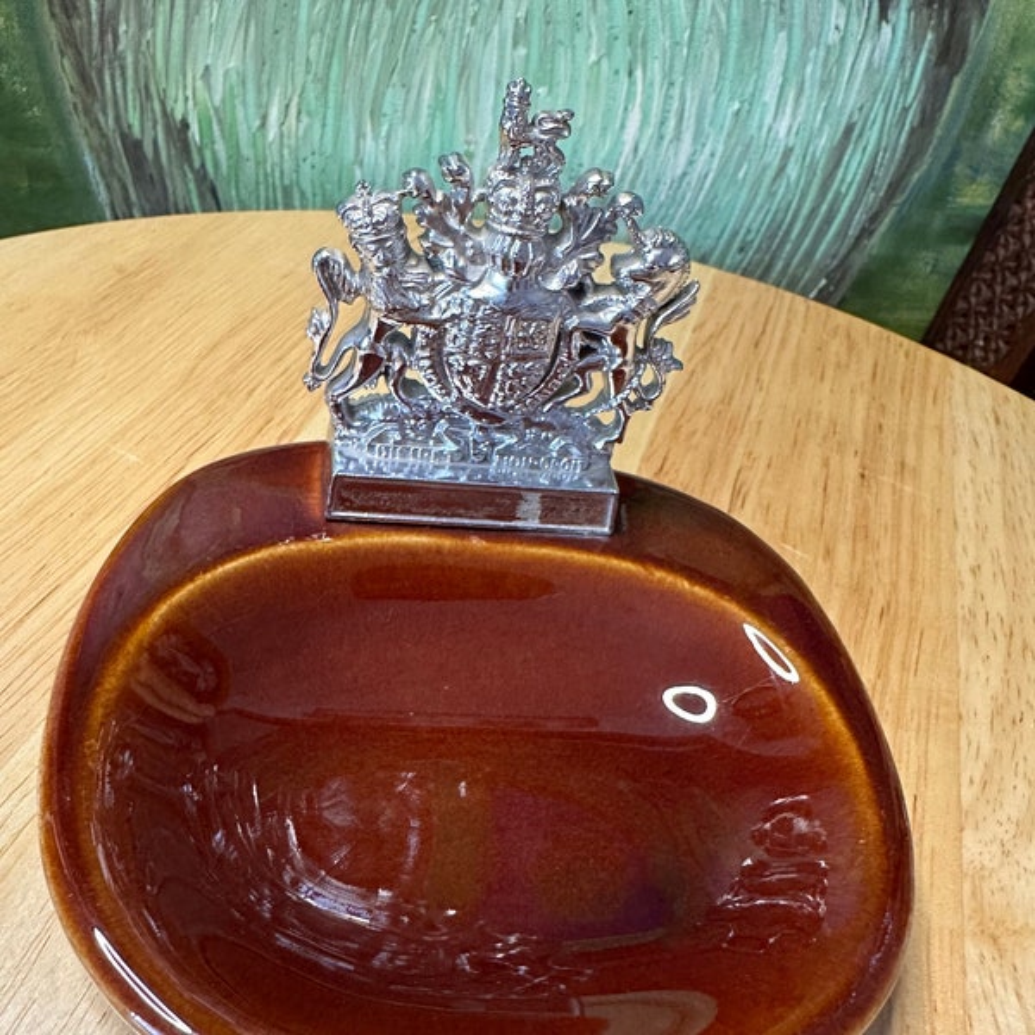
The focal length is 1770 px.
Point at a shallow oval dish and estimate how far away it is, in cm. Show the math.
Pixel: (463, 775)
Endpoints: (49, 733), (904, 823)
Span in pixels = √((904 − 49)² + (823 − 733)²) = 860 px
Real span ≈ 11.2 cm
Depth = focal length × real span / span in pixels = 1770 × 11.2 / 860 = 23.1 cm
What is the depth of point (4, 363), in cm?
29.6
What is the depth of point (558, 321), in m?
0.232
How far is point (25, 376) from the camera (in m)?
0.293
